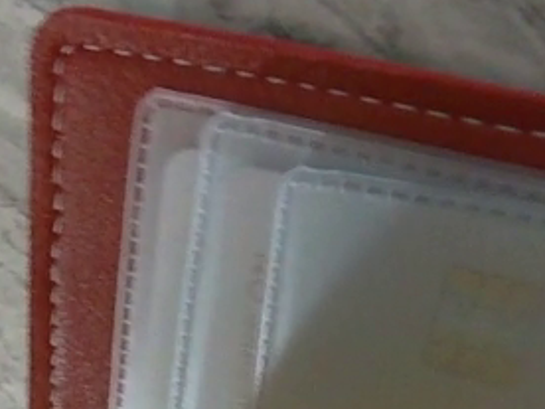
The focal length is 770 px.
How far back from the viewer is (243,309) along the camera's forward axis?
0.269ft

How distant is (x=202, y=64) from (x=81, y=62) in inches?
0.59

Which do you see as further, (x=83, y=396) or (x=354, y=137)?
(x=83, y=396)

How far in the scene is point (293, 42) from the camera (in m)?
0.079

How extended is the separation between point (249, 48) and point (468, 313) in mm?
33

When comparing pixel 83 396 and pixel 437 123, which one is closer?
pixel 437 123

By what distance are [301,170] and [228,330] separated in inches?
0.78

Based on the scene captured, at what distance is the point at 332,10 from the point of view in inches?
3.04

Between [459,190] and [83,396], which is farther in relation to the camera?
[83,396]

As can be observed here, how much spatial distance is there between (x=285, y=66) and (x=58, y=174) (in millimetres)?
31

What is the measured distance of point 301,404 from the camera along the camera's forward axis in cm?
8.2

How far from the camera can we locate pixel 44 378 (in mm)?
99

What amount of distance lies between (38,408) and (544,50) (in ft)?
0.247

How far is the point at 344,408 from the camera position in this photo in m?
0.081

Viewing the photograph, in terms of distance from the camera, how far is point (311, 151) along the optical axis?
0.249 feet

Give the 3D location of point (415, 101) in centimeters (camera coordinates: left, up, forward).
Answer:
(-1.3, 0.9, 7.4)

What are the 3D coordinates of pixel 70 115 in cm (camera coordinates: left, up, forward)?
(2.3, 1.0, 8.7)

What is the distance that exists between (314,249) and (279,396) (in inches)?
0.69

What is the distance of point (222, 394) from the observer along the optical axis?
86mm

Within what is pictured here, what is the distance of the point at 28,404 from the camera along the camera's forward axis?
103 millimetres

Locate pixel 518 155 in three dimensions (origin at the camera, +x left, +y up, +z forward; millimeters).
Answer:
(-22, 4, 73)
